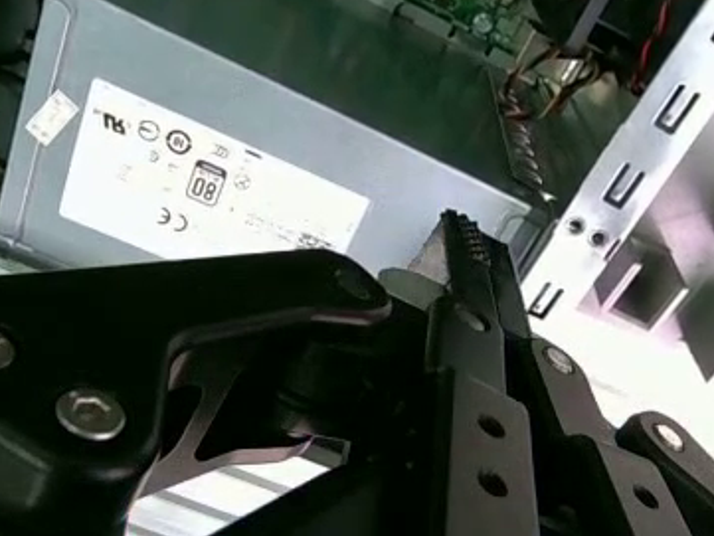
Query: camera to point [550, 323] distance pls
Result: I'd estimate 8.4 inches.
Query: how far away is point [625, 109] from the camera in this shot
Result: I'd estimate 7.6 inches.
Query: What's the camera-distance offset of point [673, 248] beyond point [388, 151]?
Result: Just about 6.7 inches.
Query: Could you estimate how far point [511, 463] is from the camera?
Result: Close to 3.4 inches.
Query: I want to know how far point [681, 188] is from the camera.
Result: Roughly 14.4 inches.
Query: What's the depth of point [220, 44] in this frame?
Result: Approximately 8.2 inches.
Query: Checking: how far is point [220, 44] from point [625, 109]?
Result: Somewhere around 4.1 inches.
